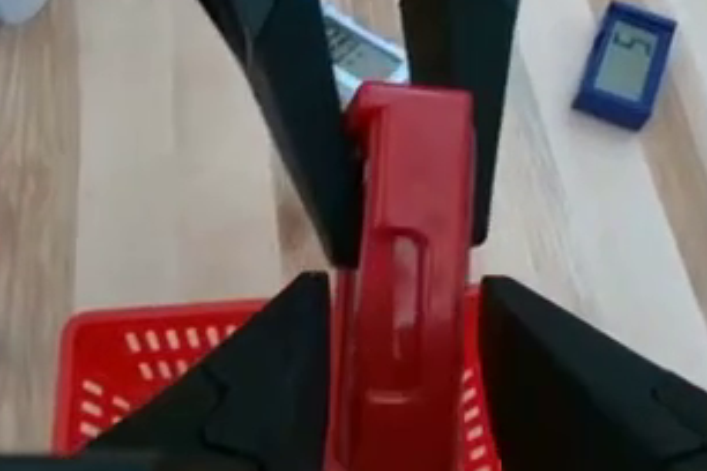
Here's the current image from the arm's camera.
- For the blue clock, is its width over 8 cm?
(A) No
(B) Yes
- A
